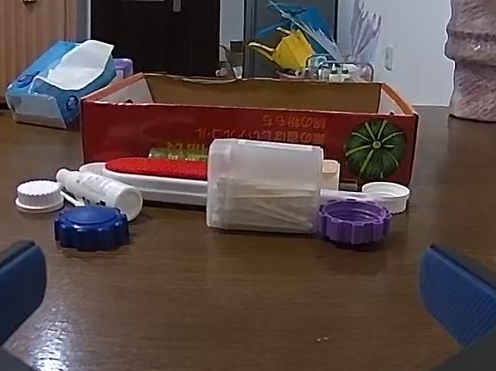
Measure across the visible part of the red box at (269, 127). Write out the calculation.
Real size ≈ 32.3 cm
Edges: (80, 119), (416, 134)
Apparent size = √((416 - 80)² + (134 - 119)²) = 336 px
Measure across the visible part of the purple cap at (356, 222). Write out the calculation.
Real size ≈ 5.2 cm
Edges: (316, 222), (388, 222)
Apparent size = 388 - 316 = 72 px
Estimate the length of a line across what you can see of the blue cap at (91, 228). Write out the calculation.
Real size ≈ 5.2 cm
Edges: (54, 228), (128, 228)
Apparent size = 128 - 54 = 74 px
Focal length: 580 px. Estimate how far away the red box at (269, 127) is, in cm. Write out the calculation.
Depth = focal length · real size / apparent size = 580 · 32.3 / 336 = 55.8 cm
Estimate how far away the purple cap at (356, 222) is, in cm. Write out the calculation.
Depth = focal length · real size / apparent size = 580 · 5.2 / 72 = 41.9 cm
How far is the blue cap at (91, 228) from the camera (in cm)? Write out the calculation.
Depth = focal length · real size / apparent size = 580 · 5.2 / 74 = 40.8 cm
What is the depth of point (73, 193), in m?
0.46
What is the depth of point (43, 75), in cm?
73.2
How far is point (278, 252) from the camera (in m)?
0.39
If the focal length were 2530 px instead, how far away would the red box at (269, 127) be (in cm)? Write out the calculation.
Depth = focal length · real size / apparent size = 2530 · 32.3 / 336 = 243.2 cm
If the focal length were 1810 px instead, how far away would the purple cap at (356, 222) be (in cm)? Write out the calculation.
Depth = focal length · real size / apparent size = 1810 · 5.2 / 72 = 130.7 cm
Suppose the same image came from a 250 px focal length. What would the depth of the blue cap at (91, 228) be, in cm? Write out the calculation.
Depth = focal length · real size / apparent size = 250 · 5.2 / 74 = 17.6 cm
